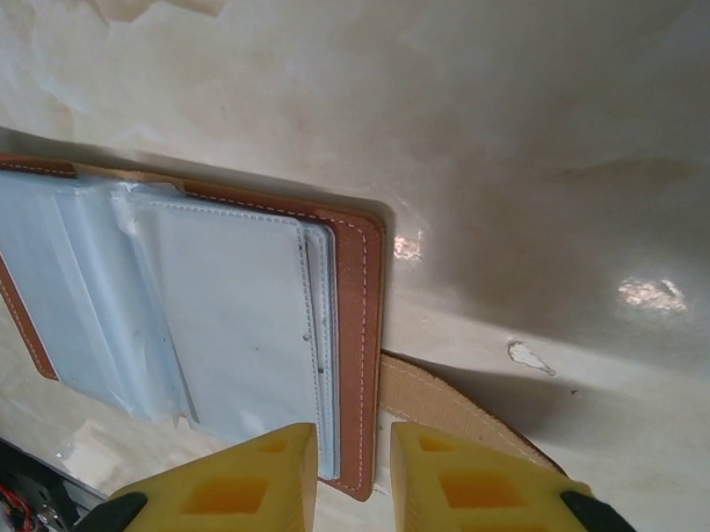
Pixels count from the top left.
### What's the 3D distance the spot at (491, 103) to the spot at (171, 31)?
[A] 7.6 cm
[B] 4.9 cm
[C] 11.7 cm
A

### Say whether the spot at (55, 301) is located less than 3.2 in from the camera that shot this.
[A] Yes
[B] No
B

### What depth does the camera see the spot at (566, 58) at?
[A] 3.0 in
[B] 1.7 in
A

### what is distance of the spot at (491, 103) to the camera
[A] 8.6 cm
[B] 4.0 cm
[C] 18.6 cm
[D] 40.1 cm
A

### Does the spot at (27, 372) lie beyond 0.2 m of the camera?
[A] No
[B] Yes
B

